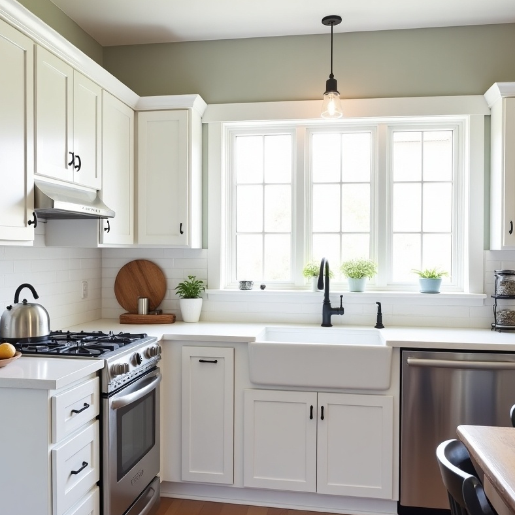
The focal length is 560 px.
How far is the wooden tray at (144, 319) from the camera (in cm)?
358.2
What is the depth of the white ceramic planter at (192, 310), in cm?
361.7
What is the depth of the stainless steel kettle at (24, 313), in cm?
257.0
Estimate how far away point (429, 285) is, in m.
3.51
